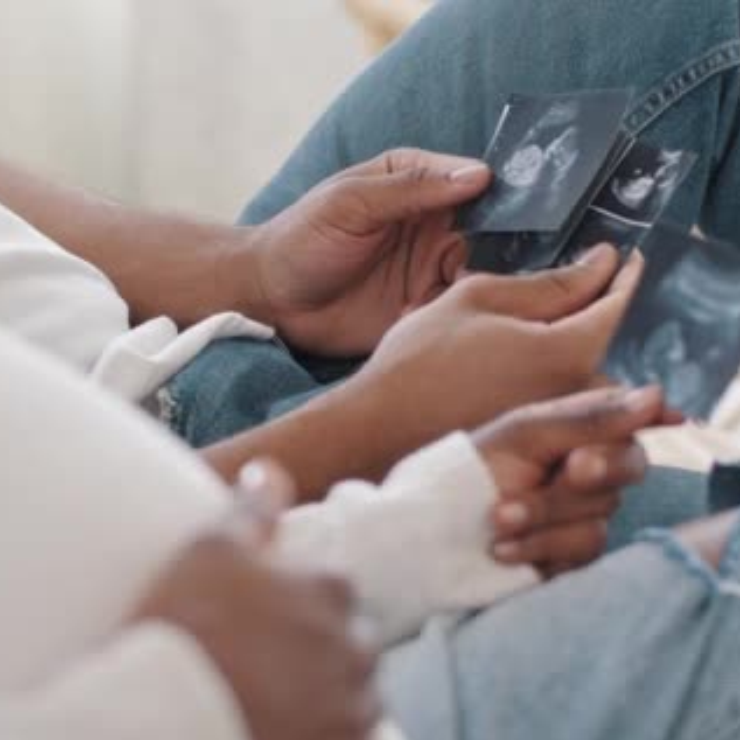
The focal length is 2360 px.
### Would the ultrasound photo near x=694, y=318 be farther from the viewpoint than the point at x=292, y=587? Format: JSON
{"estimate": true}

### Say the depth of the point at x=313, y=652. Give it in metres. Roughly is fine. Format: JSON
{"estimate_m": 1.0}

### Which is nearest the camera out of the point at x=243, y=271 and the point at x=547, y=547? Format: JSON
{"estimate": "point at x=547, y=547"}

